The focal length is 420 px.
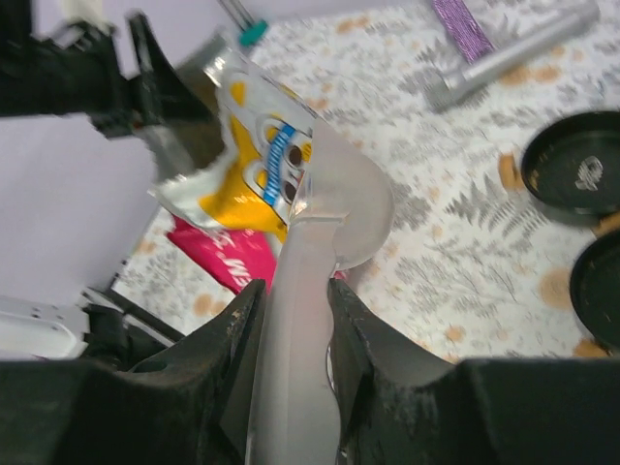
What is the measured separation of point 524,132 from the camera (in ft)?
1.77

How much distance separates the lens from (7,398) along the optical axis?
0.102ft

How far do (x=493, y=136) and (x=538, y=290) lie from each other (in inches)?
8.65

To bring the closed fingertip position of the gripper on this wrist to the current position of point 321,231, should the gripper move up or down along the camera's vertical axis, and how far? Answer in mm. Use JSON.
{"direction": "up", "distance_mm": 21}

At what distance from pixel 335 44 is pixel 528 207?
0.53m

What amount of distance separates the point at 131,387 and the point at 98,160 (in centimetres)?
91.7

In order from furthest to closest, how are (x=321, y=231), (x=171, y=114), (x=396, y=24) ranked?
(x=396, y=24)
(x=171, y=114)
(x=321, y=231)

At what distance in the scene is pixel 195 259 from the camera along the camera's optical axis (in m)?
0.45

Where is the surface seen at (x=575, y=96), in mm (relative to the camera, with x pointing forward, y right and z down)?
(529, 332, -170)

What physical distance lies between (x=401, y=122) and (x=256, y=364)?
59.1cm

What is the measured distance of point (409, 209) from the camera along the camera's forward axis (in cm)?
57.2

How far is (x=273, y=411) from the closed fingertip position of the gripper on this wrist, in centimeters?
4.5

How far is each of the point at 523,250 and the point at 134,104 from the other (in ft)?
1.42

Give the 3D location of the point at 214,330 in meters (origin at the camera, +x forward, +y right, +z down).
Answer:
(0.096, -0.022, 0.023)

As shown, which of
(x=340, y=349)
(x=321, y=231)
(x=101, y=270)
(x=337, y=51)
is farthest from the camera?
(x=101, y=270)

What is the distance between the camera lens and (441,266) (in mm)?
513

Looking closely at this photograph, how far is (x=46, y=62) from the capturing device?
32.4 cm

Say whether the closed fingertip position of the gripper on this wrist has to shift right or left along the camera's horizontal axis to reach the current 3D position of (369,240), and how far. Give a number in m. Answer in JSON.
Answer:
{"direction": "right", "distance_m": 0.029}

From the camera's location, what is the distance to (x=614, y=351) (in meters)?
0.35

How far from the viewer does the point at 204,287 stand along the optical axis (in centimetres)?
70.0

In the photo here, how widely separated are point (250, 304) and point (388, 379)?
2.31 inches

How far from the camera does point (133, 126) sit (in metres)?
0.38

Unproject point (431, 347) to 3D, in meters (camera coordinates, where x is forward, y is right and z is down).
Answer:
(0.474, 0.137, 0.130)

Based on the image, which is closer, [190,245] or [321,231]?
[321,231]

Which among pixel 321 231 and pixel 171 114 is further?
pixel 171 114

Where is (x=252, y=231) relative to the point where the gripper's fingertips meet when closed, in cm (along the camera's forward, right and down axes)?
(27.7, -5.4, -2.1)
